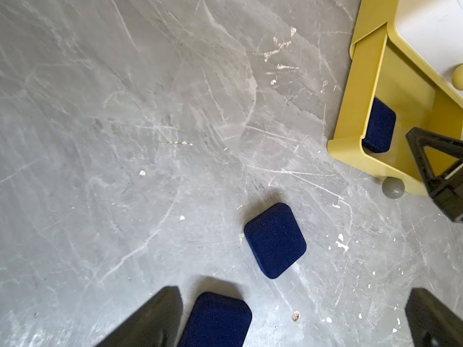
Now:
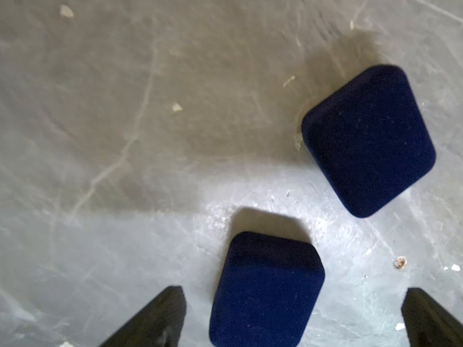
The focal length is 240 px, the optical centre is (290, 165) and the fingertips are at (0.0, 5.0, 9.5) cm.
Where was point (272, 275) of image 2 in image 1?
[223, 315]
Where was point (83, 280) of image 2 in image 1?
[89, 331]
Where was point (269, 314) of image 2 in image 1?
[216, 344]
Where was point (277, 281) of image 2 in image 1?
[223, 320]
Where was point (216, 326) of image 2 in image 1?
out of view
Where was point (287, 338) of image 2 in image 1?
out of view
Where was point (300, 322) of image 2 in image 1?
out of view
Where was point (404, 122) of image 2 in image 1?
[290, 229]
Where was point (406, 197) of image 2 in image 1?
[297, 271]
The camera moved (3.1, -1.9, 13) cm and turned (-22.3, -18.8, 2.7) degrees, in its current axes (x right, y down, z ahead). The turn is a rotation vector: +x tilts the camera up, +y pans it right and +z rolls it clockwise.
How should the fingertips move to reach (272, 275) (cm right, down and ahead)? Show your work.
Match in image 1: (223, 315)
Lens distortion: small, but non-square pixels can throw off triangulation
Estimated depth ≈ 11.9 cm
Right of the camera ≈ -0.9 cm
Down from the camera ≈ 5.1 cm
From the fingertips = (right, down, depth) - fingertips = (-0.9, 5.1, 11.9) - (0.0, 5.0, 9.5) = (-0.9, 0.1, 2.4) cm
Between the fingers? no
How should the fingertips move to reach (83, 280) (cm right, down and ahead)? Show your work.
Match in image 1: (89, 331)
Lens distortion: small
With the camera's turn undone = (89, 331) rotated by (22.3, 18.8, -2.7) degrees = (219, 207)
Shift in x = 219 - 83 = 136 px
Pixels from centre = 219 - 290 = -71 px
Depth = (focal length × move right - pixels from centre × move ahead) / shift = (240 × 3.1 - (-71) × 13) / 136 = (744 - (-923)) / 136 = 1667 / 136 = 12.3 cm
Right of the camera ≈ -10.7 cm
Down from the camera ≈ 5.5 cm
From the fingertips = (right, down, depth) - fingertips = (-10.7, 5.5, 12.3) - (0.0, 5.0, 9.5) = (-10.7, 0.5, 2.8) cm
Between the fingers? no
